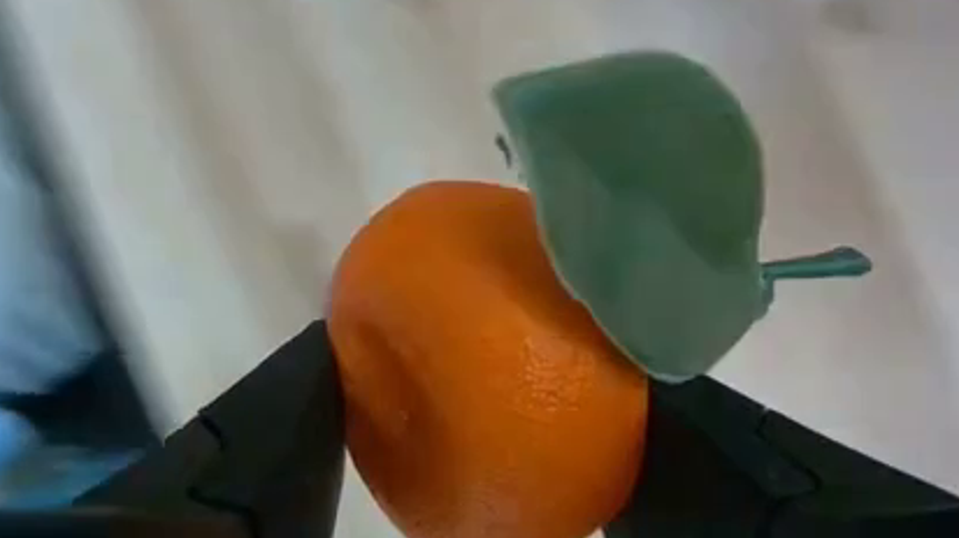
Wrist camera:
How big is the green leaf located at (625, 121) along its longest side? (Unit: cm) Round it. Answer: approx. 3 centimetres
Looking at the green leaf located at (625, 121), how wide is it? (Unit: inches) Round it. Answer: approx. 1 inch
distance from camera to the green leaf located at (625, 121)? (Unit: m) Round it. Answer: approx. 0.08 metres
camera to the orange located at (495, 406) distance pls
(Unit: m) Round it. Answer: approx. 0.08 metres
